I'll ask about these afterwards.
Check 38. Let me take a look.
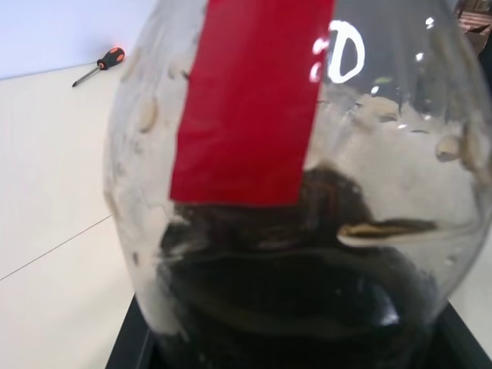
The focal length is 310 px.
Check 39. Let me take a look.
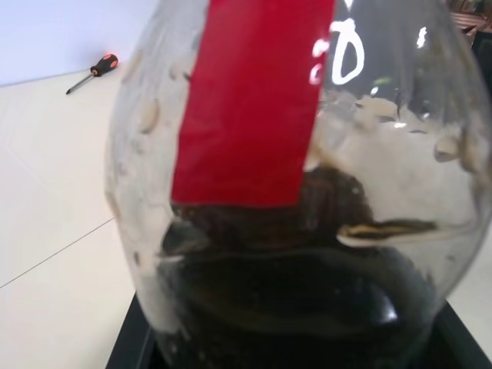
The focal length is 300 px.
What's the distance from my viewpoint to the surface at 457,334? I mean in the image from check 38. 6.6 cm, roughly.
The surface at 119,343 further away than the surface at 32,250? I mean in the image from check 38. no
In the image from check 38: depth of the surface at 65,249 The depth is 23.3 cm.
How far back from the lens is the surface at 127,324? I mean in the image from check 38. It's 6.8 cm away.
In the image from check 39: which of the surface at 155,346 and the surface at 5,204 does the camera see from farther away The surface at 5,204 is further.
